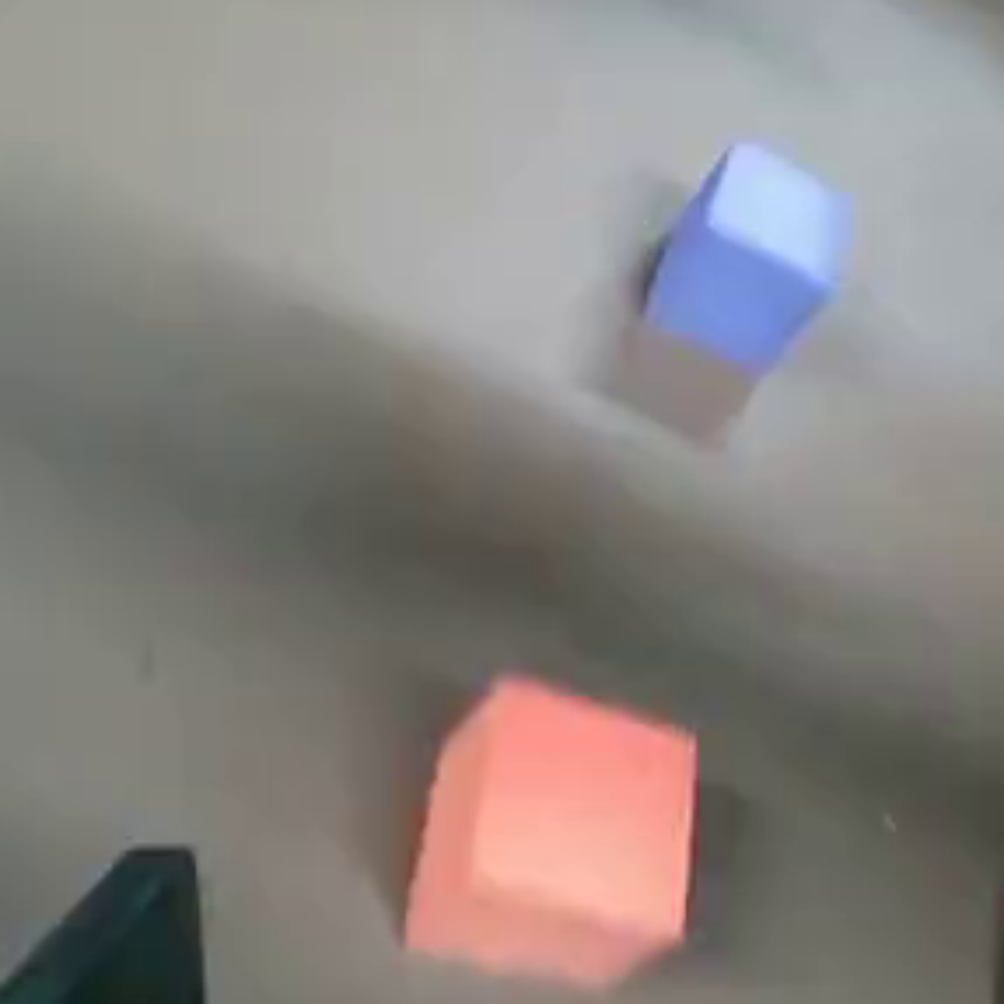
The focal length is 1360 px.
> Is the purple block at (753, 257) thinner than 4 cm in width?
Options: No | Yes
No
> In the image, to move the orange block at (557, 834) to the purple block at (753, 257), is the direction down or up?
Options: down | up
up
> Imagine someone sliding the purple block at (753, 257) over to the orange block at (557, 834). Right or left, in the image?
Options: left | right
left
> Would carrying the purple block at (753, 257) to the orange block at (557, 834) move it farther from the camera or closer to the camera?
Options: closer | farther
closer
